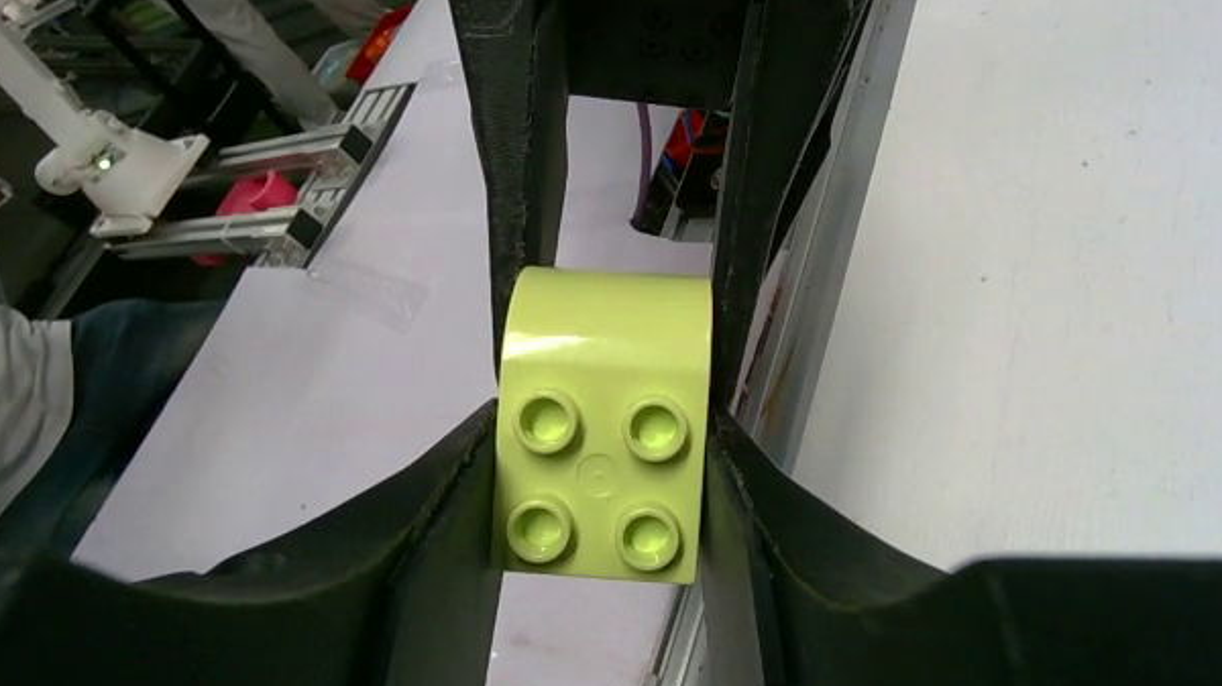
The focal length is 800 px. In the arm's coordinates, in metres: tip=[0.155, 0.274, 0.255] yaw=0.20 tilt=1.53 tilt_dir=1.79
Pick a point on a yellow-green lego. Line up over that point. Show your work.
Yellow-green lego: pixel (601, 434)
Where the gripper would land: (606, 422)
Error right in the image ≈ 0.013 m
Error up in the image ≈ -0.017 m
Image right, in the arm's axes = (cos(yaw), sin(yaw)) = (cos(0.20), sin(0.20)) = (0.980, 0.199)
Image up, in the arm's axes = (-sin(yaw), cos(yaw)) = (-0.199, 0.980)
Move = error right · image right + error up · image up = 0.013 · (0.980, 0.199) + (-0.017) · (-0.199, 0.980) = (0.016, -0.014) m
New position = tip + move = (0.155, 0.274) + (0.016, -0.014) = (0.171, 0.260) m
Length of the move = √(0.016² + (-0.014)²) = 0.021 m
Lined up to begin with (within 0.02 m)? 0.021 ≥ 0.02, so no
